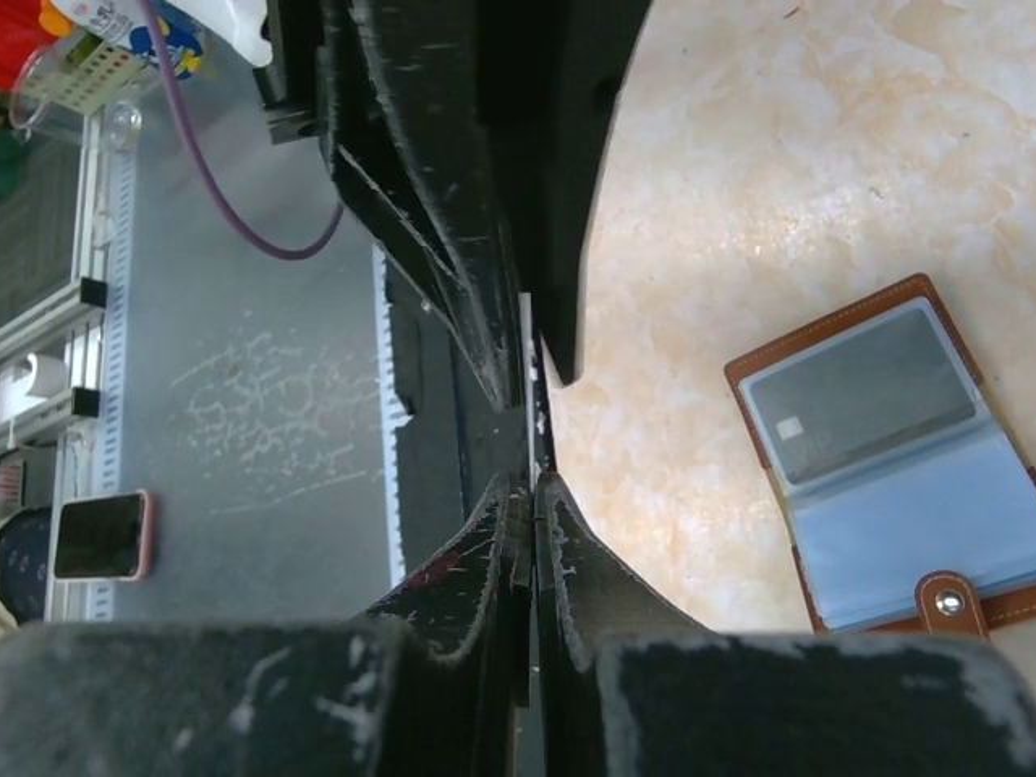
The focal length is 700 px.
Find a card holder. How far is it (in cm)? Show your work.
Location: (881, 437)
Edge pixels: (791, 536), (1010, 435)
Size in pixels = sqrt((1010 - 791)**2 + (536 - 435)**2) = 241 px
True size ~ 9.9 cm
Depth = focal length * true size / size in pixels = 700 * 9.9 / 241 = 28.8 cm
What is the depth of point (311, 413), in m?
0.53
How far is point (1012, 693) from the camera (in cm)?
3.2
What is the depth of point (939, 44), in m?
0.34
